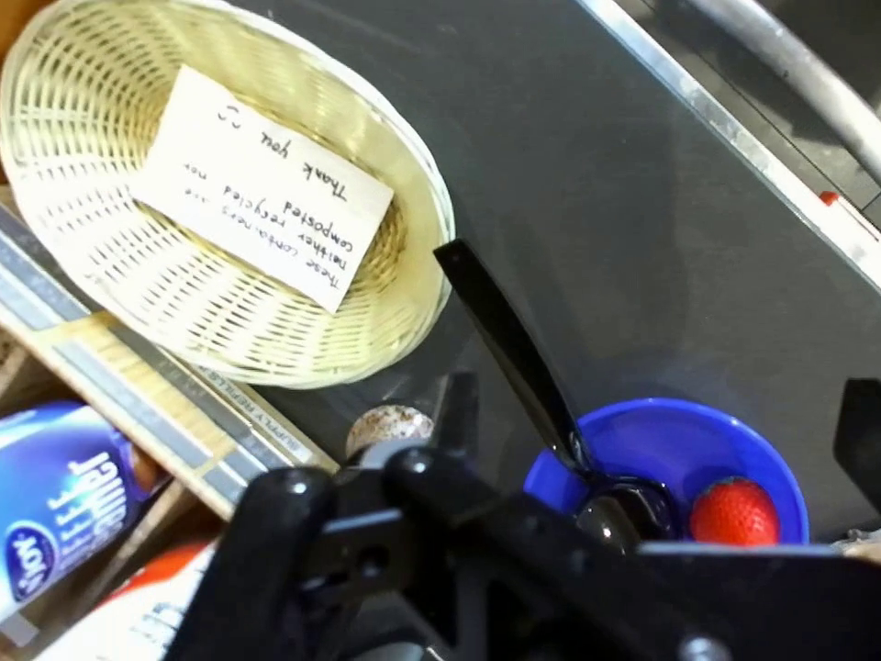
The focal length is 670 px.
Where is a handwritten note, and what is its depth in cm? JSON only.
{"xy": [267, 187], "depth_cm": 35.6}
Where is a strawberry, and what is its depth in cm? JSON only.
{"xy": [737, 511], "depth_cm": 33.7}
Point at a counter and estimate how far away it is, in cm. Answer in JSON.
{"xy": [611, 229], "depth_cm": 34.8}
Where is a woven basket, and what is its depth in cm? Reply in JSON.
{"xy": [69, 165], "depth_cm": 34.7}
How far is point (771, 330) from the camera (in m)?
0.348
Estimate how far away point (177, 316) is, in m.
0.348
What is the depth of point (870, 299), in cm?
33.7
